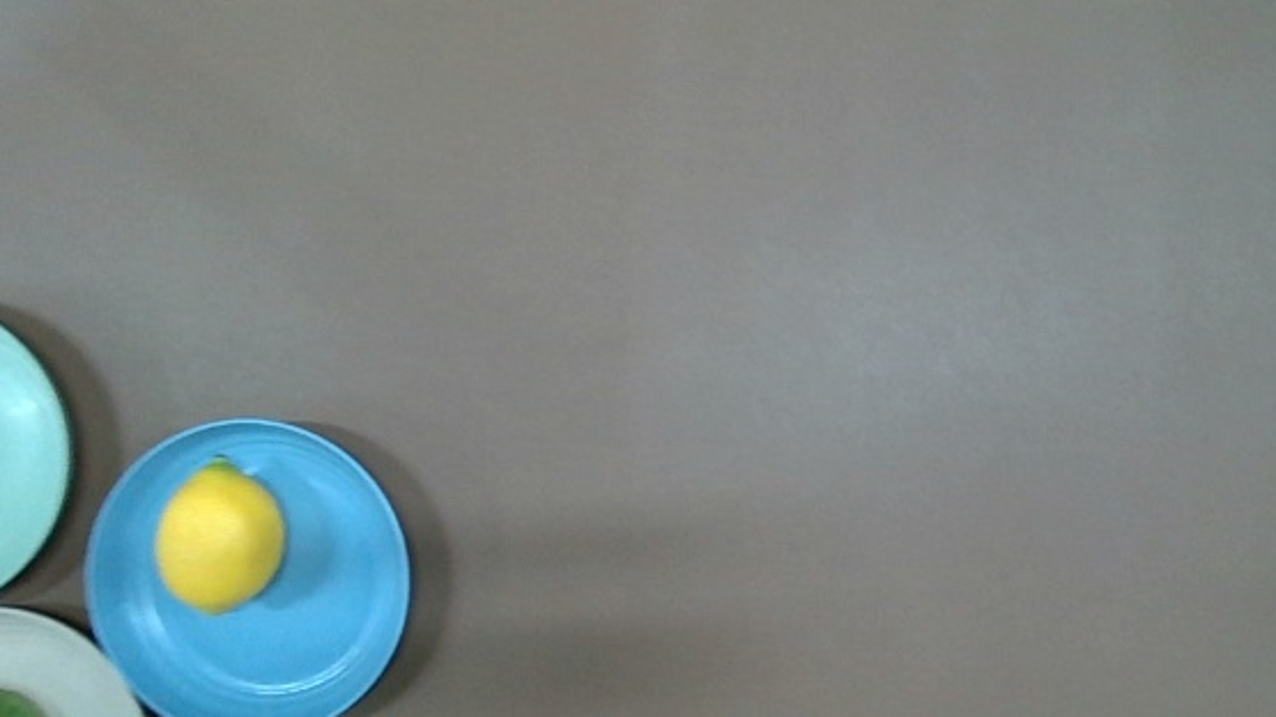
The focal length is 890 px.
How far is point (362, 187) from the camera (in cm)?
56.1
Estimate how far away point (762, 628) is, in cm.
56.3
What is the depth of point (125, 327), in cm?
56.5
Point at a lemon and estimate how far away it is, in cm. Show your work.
Pixel: (221, 538)
Edge pixels: (175, 496), (266, 587)
Size in pixels = sqrt((266 - 175)^2 + (587 - 496)^2) = 129 px
Actual size ≈ 7.3 cm
Distance = focal length * actual size / size in pixels = 890 * 7.3 / 129 = 50.4 cm
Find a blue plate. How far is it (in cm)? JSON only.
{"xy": [323, 633], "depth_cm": 55.7}
